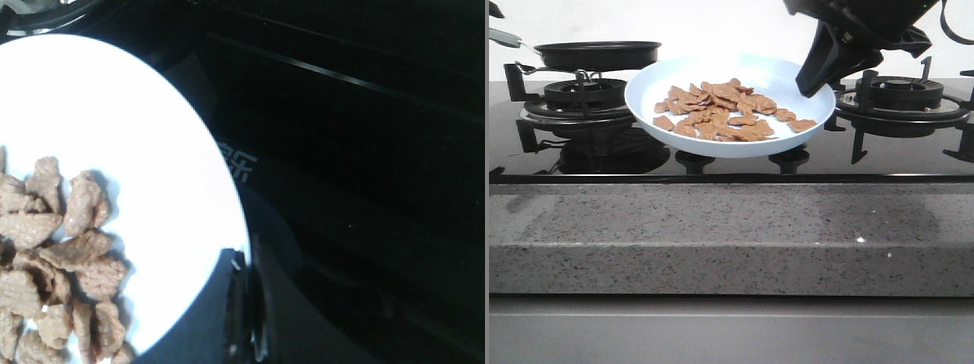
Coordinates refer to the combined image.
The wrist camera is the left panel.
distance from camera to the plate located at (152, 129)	0.133 metres
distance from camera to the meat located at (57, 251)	0.143 metres
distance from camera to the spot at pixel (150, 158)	0.137 metres
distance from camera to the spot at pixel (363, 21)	0.209 metres
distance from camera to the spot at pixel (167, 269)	0.138 metres
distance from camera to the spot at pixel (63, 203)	0.152 metres
